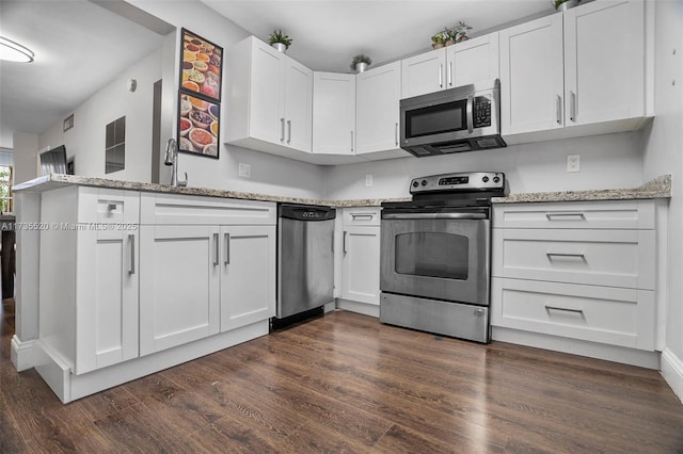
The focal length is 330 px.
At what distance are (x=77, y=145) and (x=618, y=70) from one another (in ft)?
20.5

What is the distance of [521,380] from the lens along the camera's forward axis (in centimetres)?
158

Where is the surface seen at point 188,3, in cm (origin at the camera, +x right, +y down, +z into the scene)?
(-108, -158, 237)

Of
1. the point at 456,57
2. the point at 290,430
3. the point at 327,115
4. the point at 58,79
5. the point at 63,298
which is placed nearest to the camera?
the point at 290,430

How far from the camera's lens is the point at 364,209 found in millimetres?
2799

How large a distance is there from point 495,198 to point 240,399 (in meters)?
1.82

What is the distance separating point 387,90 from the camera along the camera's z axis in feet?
9.27

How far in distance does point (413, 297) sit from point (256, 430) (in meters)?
1.50

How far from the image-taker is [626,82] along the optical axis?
1907mm

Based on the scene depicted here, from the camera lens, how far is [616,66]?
194 cm

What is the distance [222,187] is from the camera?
8.57 ft

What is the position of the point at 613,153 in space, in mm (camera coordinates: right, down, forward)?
(1795, -483, 2211)

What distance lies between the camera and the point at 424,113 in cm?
257

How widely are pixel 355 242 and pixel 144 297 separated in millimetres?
1657

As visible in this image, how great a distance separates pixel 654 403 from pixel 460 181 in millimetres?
1596

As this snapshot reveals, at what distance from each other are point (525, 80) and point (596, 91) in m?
0.41

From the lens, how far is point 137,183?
155cm

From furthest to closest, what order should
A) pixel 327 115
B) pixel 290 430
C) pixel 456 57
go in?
1. pixel 327 115
2. pixel 456 57
3. pixel 290 430

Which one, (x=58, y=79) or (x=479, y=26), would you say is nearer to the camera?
(x=479, y=26)

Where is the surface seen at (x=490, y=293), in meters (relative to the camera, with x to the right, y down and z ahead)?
(0.95, 0.43, 2.14)

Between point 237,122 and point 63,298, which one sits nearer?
point 63,298

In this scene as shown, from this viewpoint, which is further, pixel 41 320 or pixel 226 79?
pixel 226 79

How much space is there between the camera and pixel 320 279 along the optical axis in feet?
8.71
